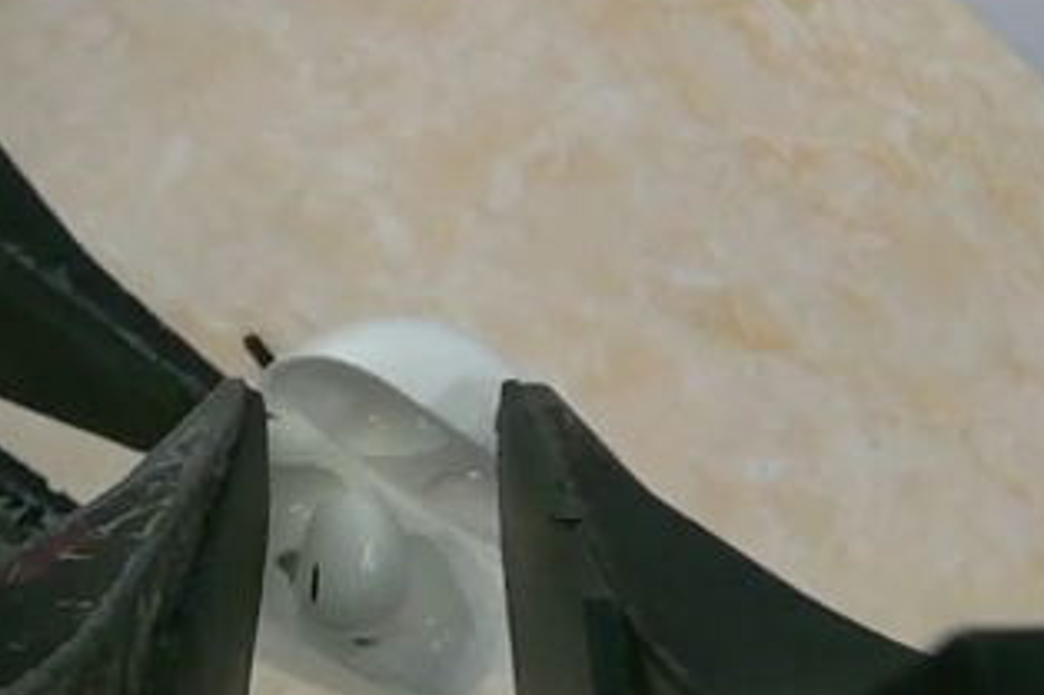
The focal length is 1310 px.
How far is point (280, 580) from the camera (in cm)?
15.7
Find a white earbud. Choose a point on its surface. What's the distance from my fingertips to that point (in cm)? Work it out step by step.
Where the fingertips would meet: pixel (389, 404), depth ≈ 14.9 cm
White earbud: pixel (350, 556), depth ≈ 15.4 cm
Ahead = object depth - fingertip depth = 15.4 - 14.9 = 0.5 cm
Right of the fingertips ≈ -0.5 cm
Down from the fingertips ≈ 1.9 cm
Total distance = sqrt(ahead^2 + right^2 + down^2) = sqrt(0.5^2 + (-0.5)^2 + 1.9^2) = 2.0 cm
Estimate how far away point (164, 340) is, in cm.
16.5
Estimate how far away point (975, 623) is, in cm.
50.4
